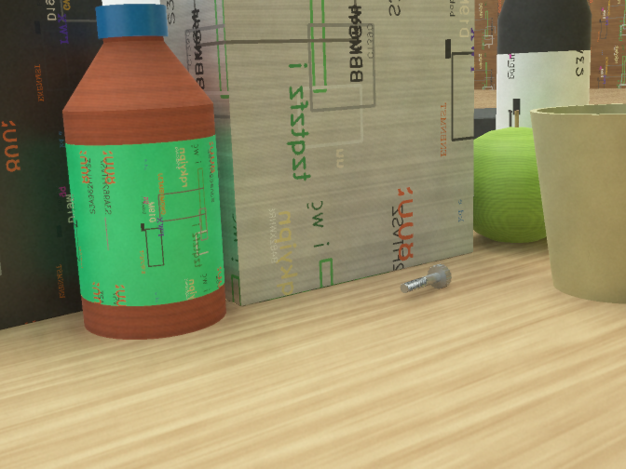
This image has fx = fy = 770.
Input: Find the depth of the spot at (252, 77). Measure in inches.
Output: 14.0 in
Input: How far off is the bolt @ (433, 279) from whoever took this picture? Measure in inches.
Output: 15.1 in
Input: Depth to the cup @ (622, 197), please. Measure in inches.
Output: 13.4 in
Input: Quick one: depth of the spot at (216, 253)? Measure in inches.
Output: 13.6 in
Input: Which has the lower depth value, the spot at (327, 442) or the spot at (204, 235)?
Output: The spot at (327, 442)
Input: Which one's further back, the spot at (483, 119) or the bottle @ (143, 184)?
Output: The spot at (483, 119)
Input: checking depth order, the spot at (510, 100) or the spot at (71, 433) nearer the camera?
Output: The spot at (71, 433)
